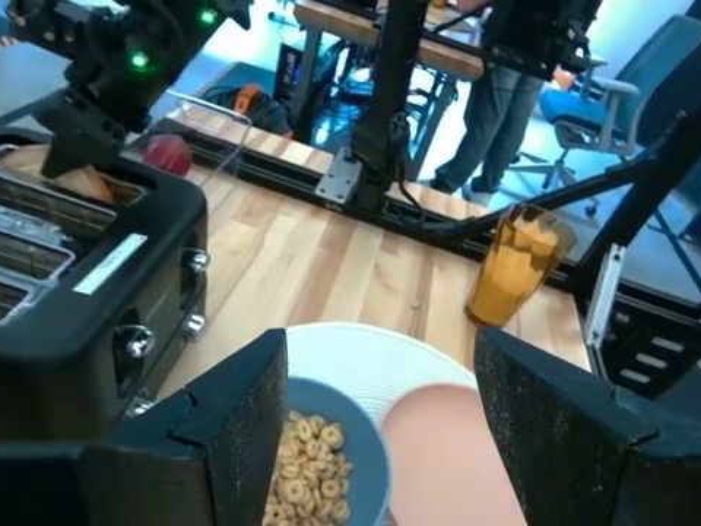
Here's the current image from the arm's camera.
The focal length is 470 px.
How should I move — left/right, up/down — so the gripper aims at the small blue bowl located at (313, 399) in centimeters?
=> 3.4 centimetres to the left, then 20.0 centimetres down
In gripper-forward terms, how far away is the small blue bowl from the tips in centimeters?
=> 26.3 centimetres
